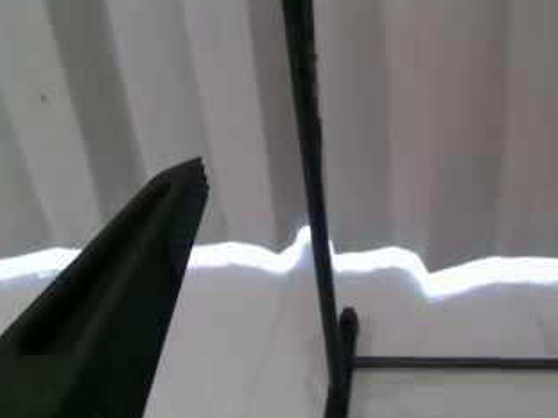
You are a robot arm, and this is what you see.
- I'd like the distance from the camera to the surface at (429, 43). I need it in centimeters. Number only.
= 101.2
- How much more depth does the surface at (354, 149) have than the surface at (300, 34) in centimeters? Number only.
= 51.5
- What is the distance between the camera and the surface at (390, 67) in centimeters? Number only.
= 107.1
